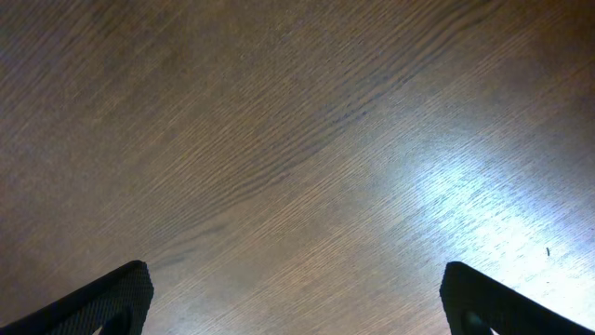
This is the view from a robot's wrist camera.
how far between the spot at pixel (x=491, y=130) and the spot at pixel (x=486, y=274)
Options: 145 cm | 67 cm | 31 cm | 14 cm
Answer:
14 cm
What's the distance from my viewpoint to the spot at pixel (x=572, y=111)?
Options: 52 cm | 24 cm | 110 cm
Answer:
24 cm
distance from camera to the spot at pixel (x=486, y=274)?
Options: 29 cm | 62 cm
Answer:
29 cm
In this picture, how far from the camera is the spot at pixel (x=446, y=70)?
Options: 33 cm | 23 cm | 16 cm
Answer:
23 cm
